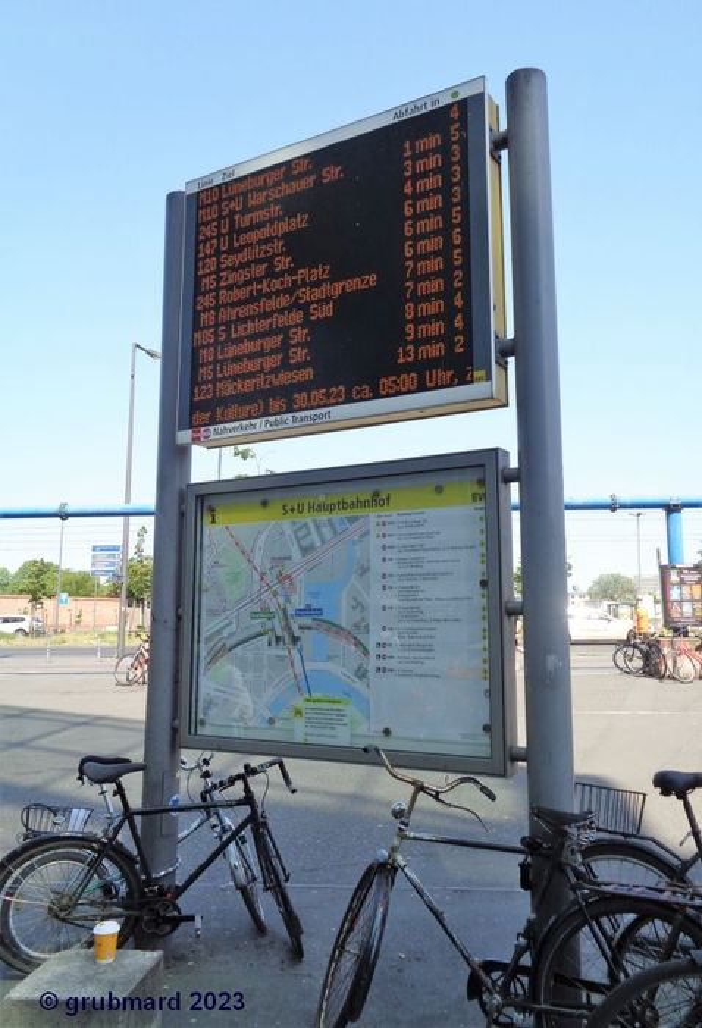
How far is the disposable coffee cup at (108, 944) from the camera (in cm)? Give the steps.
Opposite edges: (106, 920), (106, 963)
Physical size ≈ 15.6 cm
Size in the image = 963 − 920 = 43 px
Focal length ≈ 810 px
Distance from the camera = focal length × physical size / size in the image = 810 × 15.6 / 43 = 293.9 cm
